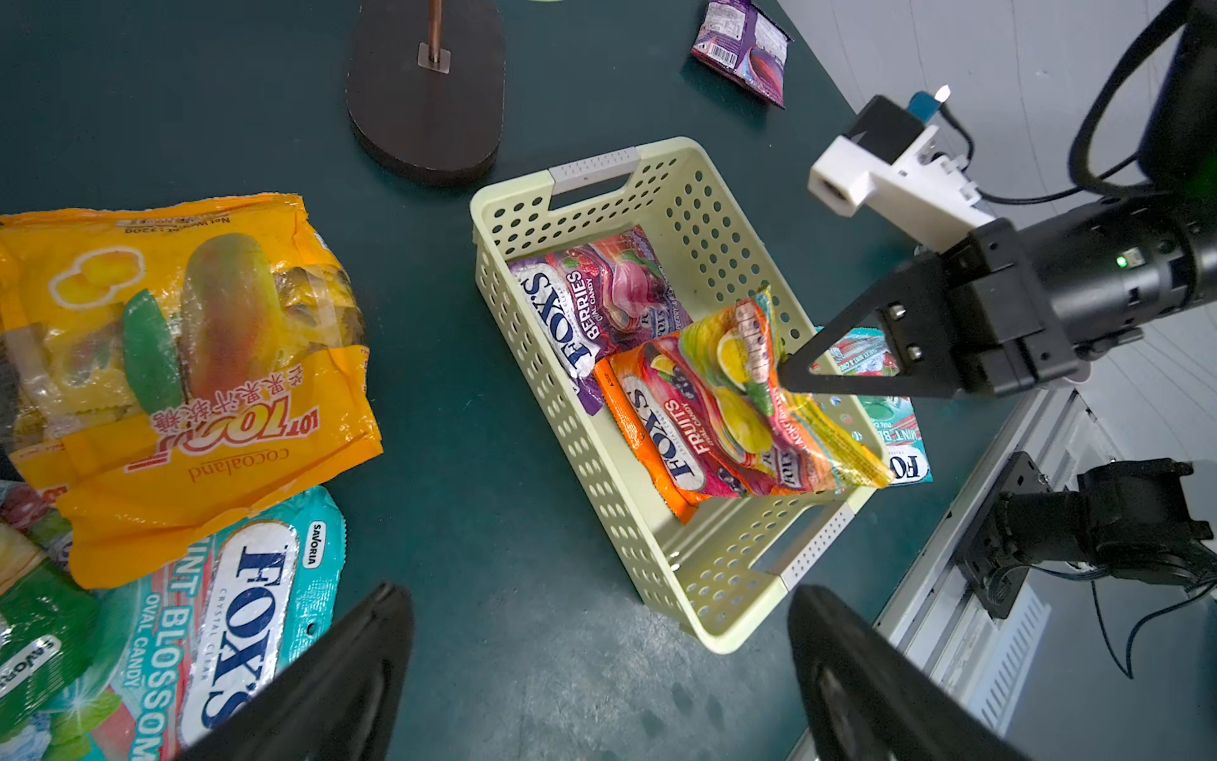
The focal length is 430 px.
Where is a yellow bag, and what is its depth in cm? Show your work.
Pixel: (184, 321)
Opposite edges: (157, 210), (204, 537)
Apparent span = sqrt((204 - 157)**2 + (537 - 210)**2) = 330 px
True span ~ 15.9 cm
Depth = focal length * true span / apparent span = 430 * 15.9 / 330 = 20.7 cm
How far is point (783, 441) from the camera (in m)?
0.24
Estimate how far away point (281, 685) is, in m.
0.07
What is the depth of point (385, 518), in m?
0.26
